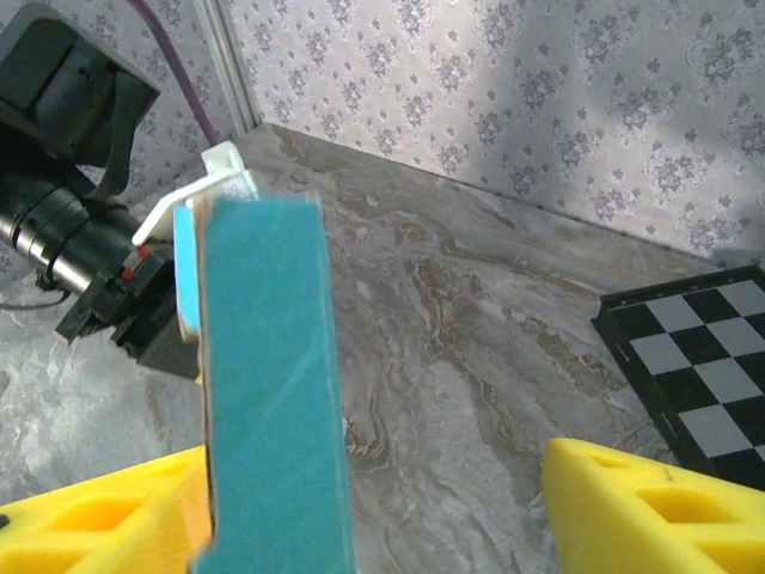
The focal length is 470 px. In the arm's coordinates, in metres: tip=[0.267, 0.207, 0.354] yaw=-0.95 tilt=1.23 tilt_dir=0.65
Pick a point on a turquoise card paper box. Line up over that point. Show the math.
Turquoise card paper box: pixel (271, 383)
Where the gripper would land: below the picture
Gap right in the picture ≈ -0.013 m
Gap up in the picture ≈ -0.005 m, ignoring height (the point only appears above the landing spot because of the viewpoint)
Picture right, in the arm's axes = (cos(yaw), sin(yaw)) = (cos(-0.95), sin(-0.95)) = (0.582, -0.813)
Picture up, in the arm's axes = (-sin(yaw), cos(yaw)) = (0.813, 0.582)
Move = gap right × picture right + gap up × picture up = -0.013 × (0.582, -0.813) + (-0.005) × (0.813, 0.582) = (-0.012, 0.008) m
Goal = tip + move = (0.267, 0.207) + (-0.012, 0.008) = (0.255, 0.215) m
Distance to move = √((-0.012)² + 0.008²) = 0.014 m
Already lined up (within 0.02 m)? 0.014 < 0.02, so yes
